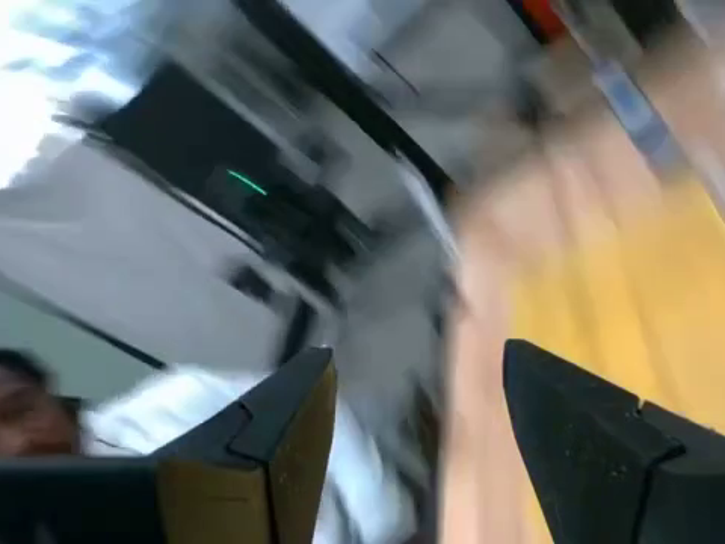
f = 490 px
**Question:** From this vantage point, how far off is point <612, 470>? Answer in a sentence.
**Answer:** From the viewpoint of this photo, point <612, 470> is 6.6 cm away.

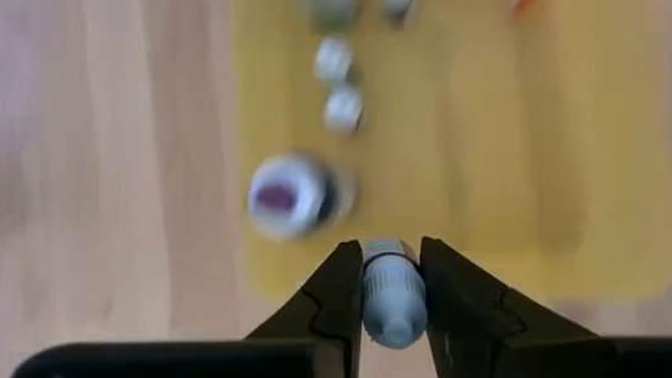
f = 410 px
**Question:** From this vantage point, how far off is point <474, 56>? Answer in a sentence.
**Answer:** From the viewpoint of this photo, point <474, 56> is 23.4 cm away.

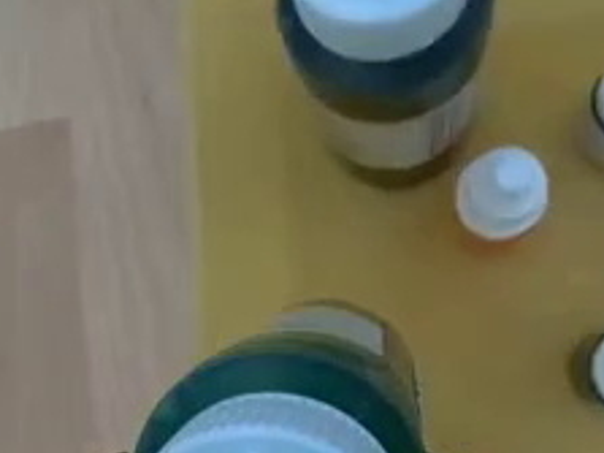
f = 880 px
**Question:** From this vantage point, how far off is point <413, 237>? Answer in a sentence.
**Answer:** From the viewpoint of this photo, point <413, 237> is 21.7 cm away.

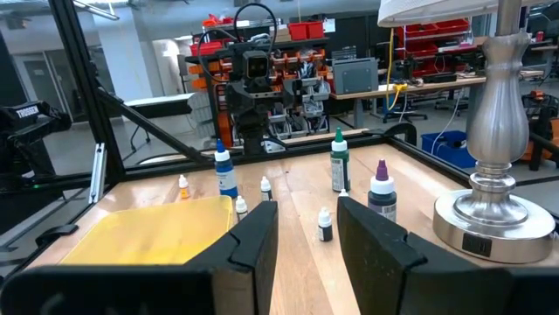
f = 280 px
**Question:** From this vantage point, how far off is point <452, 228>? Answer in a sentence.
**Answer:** From the viewpoint of this photo, point <452, 228> is 34.9 cm away.

